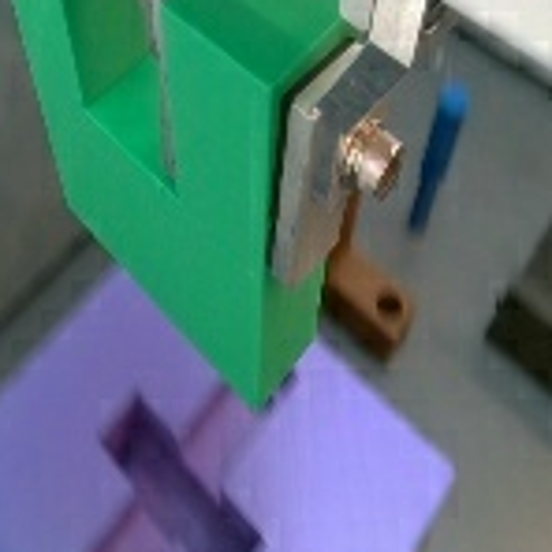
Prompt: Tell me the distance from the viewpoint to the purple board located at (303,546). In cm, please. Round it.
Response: 32 cm.

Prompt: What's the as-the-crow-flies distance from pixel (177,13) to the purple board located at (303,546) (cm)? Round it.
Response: 25 cm.

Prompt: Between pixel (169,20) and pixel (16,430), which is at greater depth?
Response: Pixel (16,430).

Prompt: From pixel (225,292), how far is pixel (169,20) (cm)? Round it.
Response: 6 cm.

